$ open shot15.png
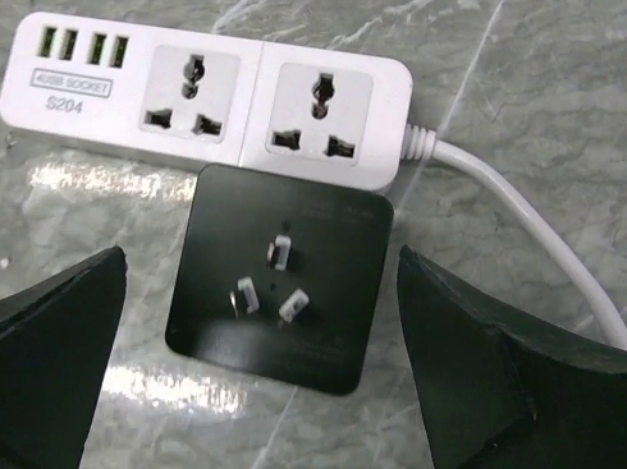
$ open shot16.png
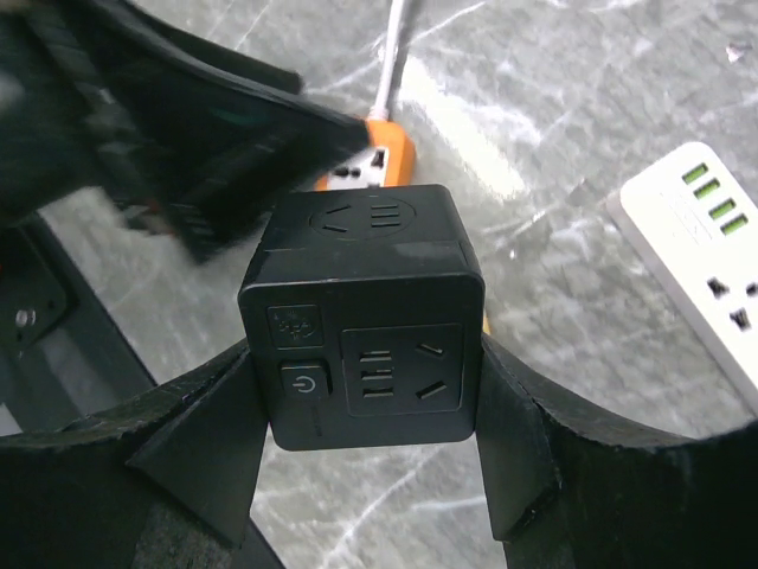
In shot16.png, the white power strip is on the right.
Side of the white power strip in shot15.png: left.
